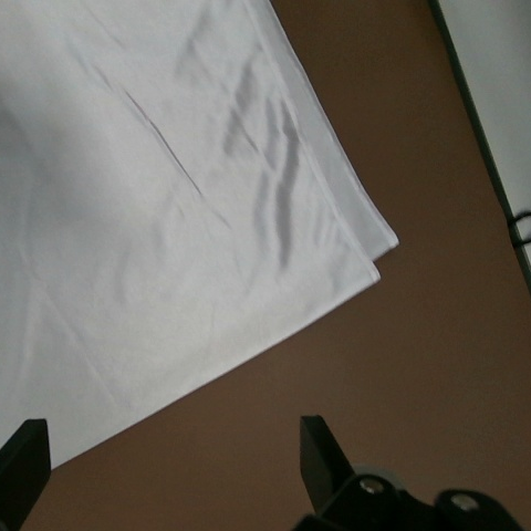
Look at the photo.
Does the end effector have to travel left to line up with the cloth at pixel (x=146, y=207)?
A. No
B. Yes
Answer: B
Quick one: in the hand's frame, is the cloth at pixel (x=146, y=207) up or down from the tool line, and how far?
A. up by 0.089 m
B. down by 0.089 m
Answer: A
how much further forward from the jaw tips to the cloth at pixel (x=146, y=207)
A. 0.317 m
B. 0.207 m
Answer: A
